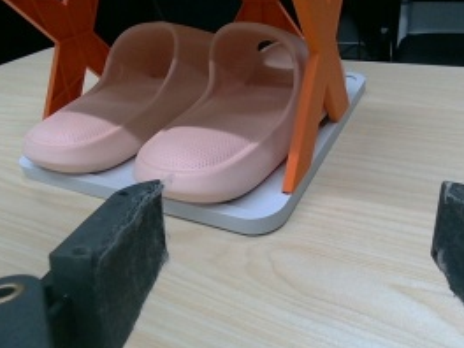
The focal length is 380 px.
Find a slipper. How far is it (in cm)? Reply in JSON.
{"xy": [95, 132], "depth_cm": 28.6}
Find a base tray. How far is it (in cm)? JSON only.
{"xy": [253, 215], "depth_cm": 22.9}
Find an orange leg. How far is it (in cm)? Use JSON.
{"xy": [62, 18], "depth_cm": 32.9}
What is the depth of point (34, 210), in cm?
27.7
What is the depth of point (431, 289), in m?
0.19
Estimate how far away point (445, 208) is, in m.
0.09
